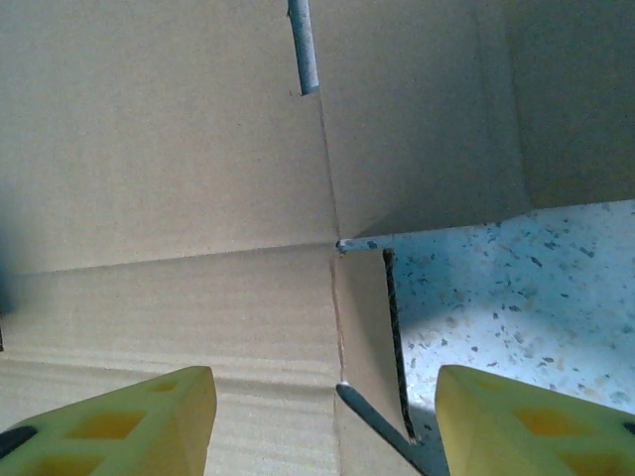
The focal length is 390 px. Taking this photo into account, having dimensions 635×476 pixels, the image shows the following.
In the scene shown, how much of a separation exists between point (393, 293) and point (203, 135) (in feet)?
0.321

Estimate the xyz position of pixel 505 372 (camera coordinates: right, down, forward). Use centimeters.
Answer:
(5.4, 3.7, 11.1)

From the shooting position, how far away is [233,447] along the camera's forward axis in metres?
0.158

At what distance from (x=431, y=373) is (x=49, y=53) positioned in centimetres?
24.0

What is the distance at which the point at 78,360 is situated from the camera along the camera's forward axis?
203 millimetres

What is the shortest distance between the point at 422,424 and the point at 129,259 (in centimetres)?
14.4

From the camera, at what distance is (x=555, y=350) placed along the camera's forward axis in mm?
105

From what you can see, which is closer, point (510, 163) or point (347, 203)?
point (510, 163)

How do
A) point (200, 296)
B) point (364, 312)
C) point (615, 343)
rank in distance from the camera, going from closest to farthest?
point (615, 343), point (364, 312), point (200, 296)

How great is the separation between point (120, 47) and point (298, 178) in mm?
115

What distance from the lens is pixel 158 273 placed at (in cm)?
17.3

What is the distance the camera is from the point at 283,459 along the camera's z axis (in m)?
0.147

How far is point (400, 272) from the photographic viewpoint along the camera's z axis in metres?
0.124

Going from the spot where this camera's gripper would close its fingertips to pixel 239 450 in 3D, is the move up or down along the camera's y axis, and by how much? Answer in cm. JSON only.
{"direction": "down", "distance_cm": 5.0}

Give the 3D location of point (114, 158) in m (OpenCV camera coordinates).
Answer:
(-0.097, -0.040, 0.182)

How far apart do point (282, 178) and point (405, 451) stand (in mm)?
102

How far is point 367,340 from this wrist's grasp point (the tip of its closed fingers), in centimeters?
3.9

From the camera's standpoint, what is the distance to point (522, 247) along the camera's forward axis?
4.23 inches

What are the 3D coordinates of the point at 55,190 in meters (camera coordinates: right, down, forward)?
(-0.141, -0.027, 0.206)

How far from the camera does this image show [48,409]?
0.218 m

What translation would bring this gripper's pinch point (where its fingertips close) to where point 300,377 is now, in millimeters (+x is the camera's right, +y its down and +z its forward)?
(-8, 15, 49)

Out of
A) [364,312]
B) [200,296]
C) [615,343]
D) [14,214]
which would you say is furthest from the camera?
[14,214]

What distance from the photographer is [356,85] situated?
127mm

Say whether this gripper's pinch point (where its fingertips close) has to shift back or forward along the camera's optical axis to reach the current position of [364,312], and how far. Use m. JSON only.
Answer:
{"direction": "forward", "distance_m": 0.036}

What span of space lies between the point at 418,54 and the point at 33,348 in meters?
0.252

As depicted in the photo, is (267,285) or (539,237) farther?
(267,285)

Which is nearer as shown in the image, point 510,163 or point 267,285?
point 510,163
